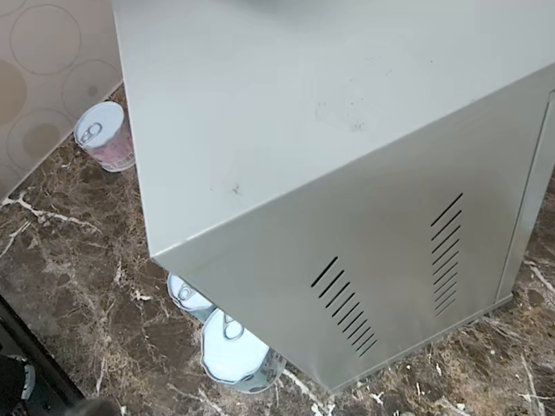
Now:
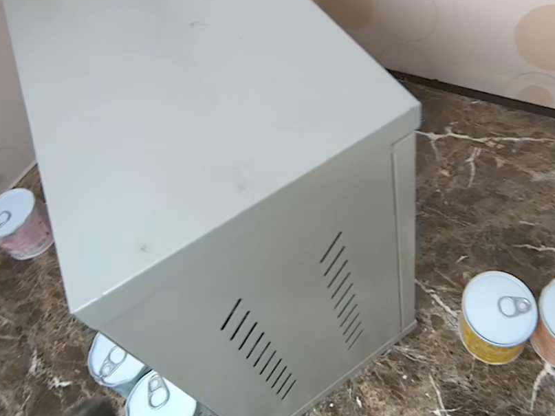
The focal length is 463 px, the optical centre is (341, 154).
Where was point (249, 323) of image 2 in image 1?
[342, 282]
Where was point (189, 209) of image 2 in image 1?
[290, 147]
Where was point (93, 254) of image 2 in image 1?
[176, 188]
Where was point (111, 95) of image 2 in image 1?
[203, 1]
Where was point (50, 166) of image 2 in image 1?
[134, 78]
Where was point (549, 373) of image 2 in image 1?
out of view
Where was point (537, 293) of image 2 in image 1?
out of view
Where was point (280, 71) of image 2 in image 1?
out of view
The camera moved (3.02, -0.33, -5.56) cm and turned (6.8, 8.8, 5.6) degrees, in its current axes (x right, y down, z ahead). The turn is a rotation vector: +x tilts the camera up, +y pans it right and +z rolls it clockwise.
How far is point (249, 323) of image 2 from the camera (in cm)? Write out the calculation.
Match in image 1: (342, 282)
Lens distortion: small, but non-square pixels can throw off triangulation
Estimated depth ≈ 32.2 cm
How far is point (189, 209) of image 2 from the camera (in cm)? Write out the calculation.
Match in image 1: (290, 147)
Lens distortion: small
With the camera's turn undone = (290, 147) rotated by (-6.8, -8.8, -5.6) degrees = (218, 212)
Disparity in x = 218 - 189 = 29 px
Pixels from centre = 218 - 341 = -123 px
Depth = (focal length * move right - pixels from centre * move ahead) / disparity = (463 * 3.02 - (-123) * (-5.56)) / 29 = (1398.26 - 683.88) / 29 = 714.38 / 29 = 24.6 cm
